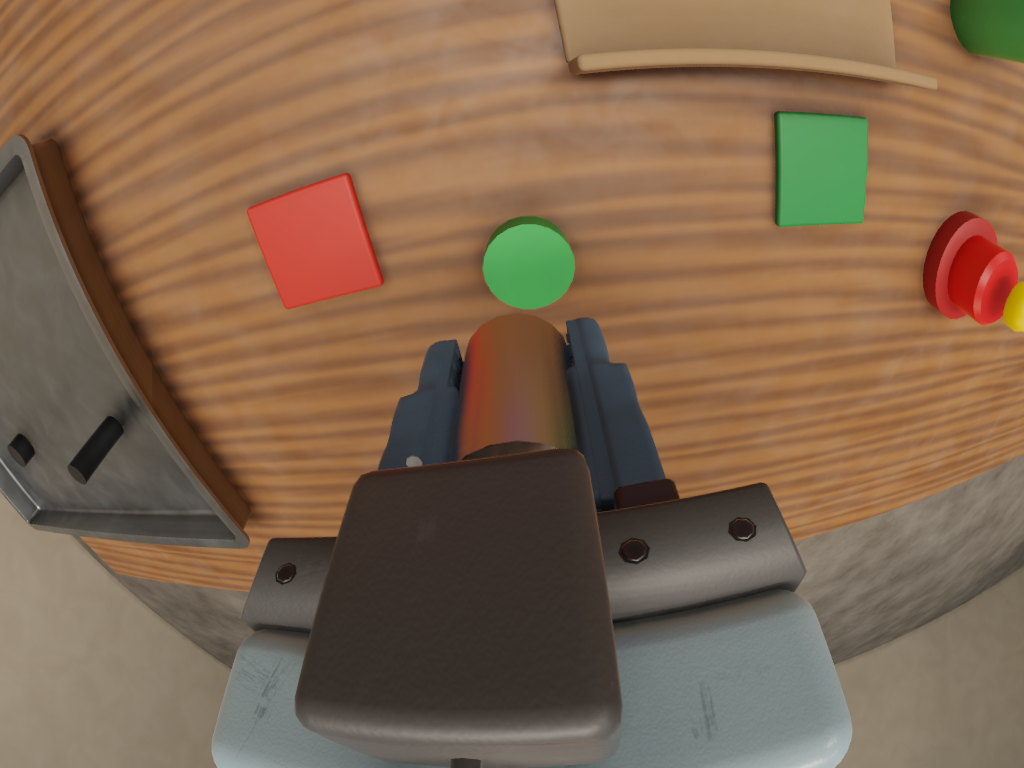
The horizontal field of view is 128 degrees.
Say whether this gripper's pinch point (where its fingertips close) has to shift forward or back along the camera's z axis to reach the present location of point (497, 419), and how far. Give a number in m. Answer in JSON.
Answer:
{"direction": "back", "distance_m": 0.053}

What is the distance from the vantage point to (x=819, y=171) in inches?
9.25

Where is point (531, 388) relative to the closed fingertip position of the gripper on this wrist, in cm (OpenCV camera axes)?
(0.3, 0.8, -4.4)

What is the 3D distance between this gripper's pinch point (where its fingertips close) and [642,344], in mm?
193

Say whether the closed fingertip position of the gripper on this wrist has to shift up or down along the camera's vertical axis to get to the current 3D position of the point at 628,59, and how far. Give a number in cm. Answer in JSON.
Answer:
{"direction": "up", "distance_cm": 14.7}

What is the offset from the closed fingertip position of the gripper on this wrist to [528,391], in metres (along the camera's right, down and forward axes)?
(0.002, 0.009, -0.045)

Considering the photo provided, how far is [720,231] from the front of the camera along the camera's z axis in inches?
10.76

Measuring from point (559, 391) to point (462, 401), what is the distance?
2.6 cm

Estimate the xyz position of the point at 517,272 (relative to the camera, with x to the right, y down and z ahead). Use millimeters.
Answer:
(3, -68, 274)

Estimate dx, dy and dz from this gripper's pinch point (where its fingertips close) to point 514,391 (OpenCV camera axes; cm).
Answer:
(-0.1, 0.9, -4.5)

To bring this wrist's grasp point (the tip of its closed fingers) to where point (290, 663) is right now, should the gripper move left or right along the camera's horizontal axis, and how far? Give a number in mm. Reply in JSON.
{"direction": "left", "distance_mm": 36}

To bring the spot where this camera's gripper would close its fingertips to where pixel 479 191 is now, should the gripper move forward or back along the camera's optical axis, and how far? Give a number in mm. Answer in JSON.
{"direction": "forward", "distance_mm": 105}

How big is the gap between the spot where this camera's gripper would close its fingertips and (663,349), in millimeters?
204

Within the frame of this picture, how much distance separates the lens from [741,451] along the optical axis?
39.2cm

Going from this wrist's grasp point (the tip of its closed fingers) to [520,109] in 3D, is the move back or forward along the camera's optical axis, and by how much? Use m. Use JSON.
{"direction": "forward", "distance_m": 0.075}

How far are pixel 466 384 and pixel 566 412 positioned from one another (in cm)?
3.1

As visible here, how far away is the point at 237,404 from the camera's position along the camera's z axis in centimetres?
36.1

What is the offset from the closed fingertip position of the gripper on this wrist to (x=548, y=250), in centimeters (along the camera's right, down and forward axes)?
(2.0, -7.3, 10.7)

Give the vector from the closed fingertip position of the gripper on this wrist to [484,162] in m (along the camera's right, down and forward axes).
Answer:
(-0.018, -0.125, 0.094)

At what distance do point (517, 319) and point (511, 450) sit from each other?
0.183 ft
